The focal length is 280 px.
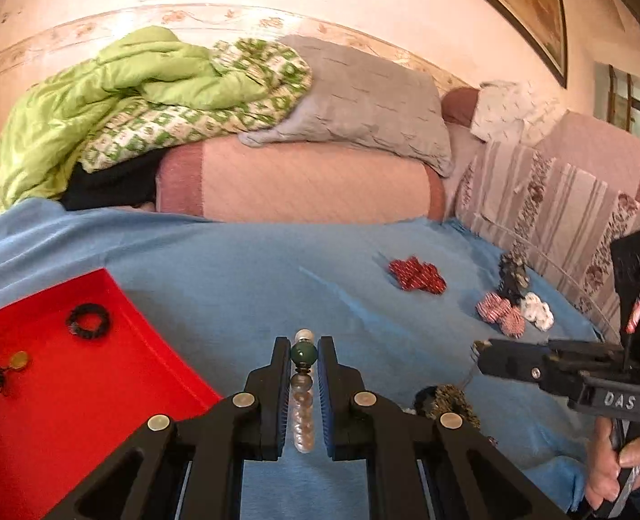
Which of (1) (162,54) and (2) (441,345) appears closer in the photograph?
(2) (441,345)

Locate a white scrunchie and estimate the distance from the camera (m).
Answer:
(535, 310), 0.396 m

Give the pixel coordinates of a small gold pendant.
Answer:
[13,365]

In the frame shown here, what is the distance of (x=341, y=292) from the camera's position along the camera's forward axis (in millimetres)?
390

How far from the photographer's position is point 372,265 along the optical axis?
486mm

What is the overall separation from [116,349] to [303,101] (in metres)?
0.603

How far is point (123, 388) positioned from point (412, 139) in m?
0.841

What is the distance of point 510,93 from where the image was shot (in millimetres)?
629

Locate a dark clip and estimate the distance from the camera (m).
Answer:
[513,274], 0.501 m

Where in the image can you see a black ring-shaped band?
(88, 322)

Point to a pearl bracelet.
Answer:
(303, 405)

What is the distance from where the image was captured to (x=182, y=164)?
1.686ft

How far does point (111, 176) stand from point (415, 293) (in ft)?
2.130

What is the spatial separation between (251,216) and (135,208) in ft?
0.896

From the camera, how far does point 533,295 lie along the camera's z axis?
43.3 cm

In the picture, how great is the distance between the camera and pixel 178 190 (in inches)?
20.62

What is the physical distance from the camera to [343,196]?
0.668 m

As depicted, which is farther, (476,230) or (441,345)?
(476,230)

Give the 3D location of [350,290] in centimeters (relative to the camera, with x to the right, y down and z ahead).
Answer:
(4.5, 4.4, 40.1)

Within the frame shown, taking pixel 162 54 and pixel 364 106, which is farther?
pixel 364 106

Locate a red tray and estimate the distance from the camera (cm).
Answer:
[81, 396], 14.9 cm

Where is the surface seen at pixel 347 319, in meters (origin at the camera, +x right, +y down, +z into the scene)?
(0.035, 0.073, 0.341)

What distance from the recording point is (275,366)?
0.097m
